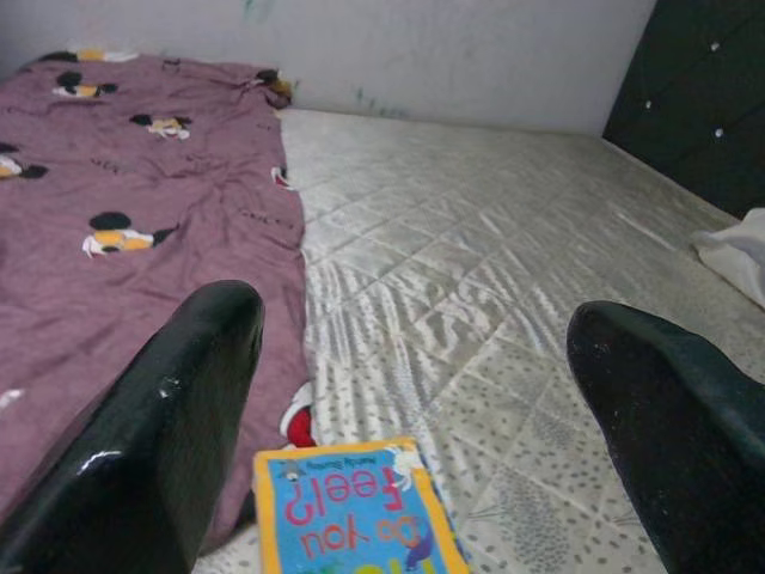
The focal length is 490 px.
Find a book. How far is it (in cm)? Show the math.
Position in the image: (357, 514)
Endpoints: (261, 516), (442, 505)
Apparent size = sqrt((442 - 261)^2 + (516 - 505)^2) = 181 px
Actual size: about 15.8 cm
Depth = focal length * actual size / apparent size = 490 * 15.8 / 181 = 42.8 cm
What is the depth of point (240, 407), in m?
0.093
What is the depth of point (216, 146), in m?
0.998
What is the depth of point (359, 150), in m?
1.181
